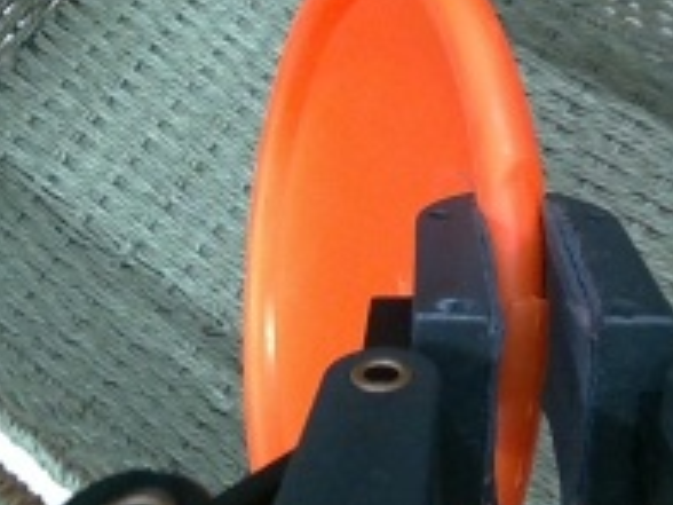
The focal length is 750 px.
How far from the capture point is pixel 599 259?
8.1cm

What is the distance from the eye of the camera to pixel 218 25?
352mm

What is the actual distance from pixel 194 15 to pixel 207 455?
0.651 feet

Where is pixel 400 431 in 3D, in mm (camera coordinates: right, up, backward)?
(6, -15, -64)

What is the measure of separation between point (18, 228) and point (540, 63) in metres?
0.24

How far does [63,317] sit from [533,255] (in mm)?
277

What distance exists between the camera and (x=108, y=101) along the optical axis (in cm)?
35.6

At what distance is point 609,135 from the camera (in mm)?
291

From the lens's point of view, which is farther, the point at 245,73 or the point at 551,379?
the point at 245,73

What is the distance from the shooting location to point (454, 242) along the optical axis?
90mm

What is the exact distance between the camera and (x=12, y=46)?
366mm

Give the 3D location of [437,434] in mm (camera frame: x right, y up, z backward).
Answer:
(9, -15, -64)

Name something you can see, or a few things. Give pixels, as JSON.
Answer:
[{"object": "orange plate", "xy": [379, 214]}]

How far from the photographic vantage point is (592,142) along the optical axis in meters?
0.29

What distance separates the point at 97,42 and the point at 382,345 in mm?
324

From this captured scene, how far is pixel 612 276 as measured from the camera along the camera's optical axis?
78mm

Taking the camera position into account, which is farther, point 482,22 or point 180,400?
point 180,400
